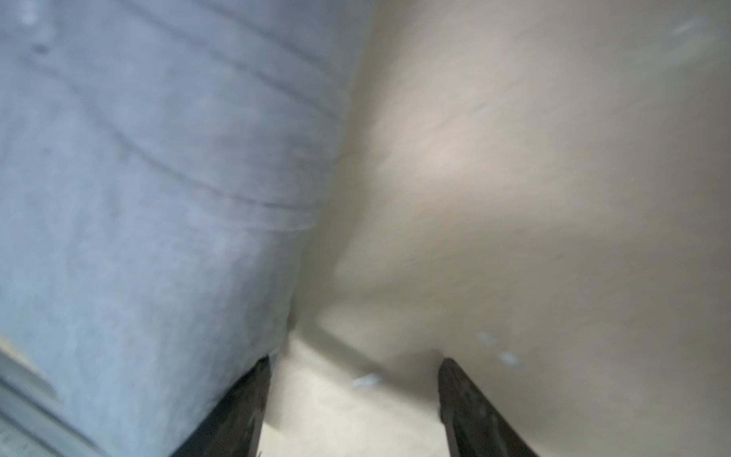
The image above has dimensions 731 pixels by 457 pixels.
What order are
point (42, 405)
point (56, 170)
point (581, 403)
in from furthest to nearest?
point (42, 405) > point (581, 403) > point (56, 170)

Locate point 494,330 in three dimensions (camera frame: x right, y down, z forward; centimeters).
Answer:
(4.3, 3.2, 9.3)

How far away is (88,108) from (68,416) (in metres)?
0.219

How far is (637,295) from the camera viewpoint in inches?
3.19

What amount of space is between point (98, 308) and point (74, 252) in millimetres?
17

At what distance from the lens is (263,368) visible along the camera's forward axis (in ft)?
0.284

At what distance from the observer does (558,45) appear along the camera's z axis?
0.072 metres

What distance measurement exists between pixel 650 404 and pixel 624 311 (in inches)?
1.21

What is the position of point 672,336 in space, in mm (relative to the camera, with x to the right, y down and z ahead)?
(88, 29, 82)

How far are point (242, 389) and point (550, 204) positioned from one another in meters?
0.101

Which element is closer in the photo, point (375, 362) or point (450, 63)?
point (450, 63)

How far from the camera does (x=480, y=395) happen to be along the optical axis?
78 millimetres

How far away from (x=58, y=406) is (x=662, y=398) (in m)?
0.308

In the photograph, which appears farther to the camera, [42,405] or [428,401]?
[42,405]

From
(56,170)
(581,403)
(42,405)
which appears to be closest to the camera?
(56,170)

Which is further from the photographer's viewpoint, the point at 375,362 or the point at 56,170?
the point at 375,362

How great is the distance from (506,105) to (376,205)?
0.046 meters

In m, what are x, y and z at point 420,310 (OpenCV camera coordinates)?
(0.019, 0.027, 0.098)

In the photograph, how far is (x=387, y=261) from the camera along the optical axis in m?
0.096

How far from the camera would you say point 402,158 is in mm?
86

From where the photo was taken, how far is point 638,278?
0.262 feet

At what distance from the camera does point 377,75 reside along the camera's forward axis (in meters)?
0.080

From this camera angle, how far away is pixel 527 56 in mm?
74
